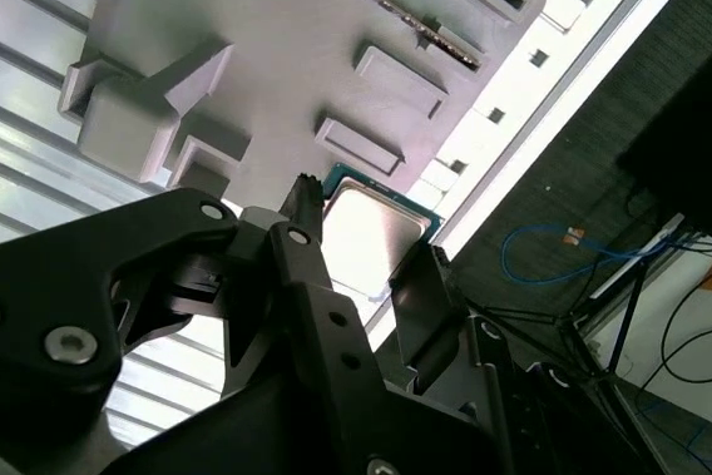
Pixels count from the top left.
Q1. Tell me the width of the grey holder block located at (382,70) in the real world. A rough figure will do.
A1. Roughly 17 mm

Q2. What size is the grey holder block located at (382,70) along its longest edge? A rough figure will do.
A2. Roughly 55 mm

